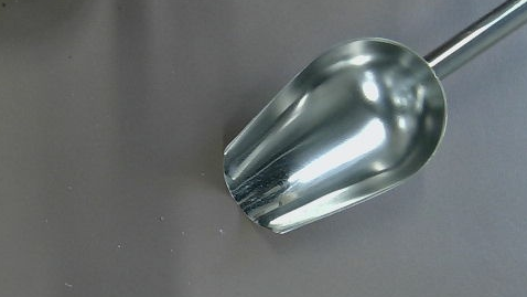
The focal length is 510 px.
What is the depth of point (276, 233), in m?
0.36
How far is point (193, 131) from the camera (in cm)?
36.9
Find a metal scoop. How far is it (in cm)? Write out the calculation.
Position in the image: (337, 137)
Opposite edges: (363, 38), (421, 165)
Span in pixels = √((421 − 363)² + (165 − 38)²) = 140 px
Actual span ≈ 9.0 cm
Distance = focal length × actual span / span in pixels = 510 × 9.0 / 140 = 32.8 cm
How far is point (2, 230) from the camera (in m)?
0.38
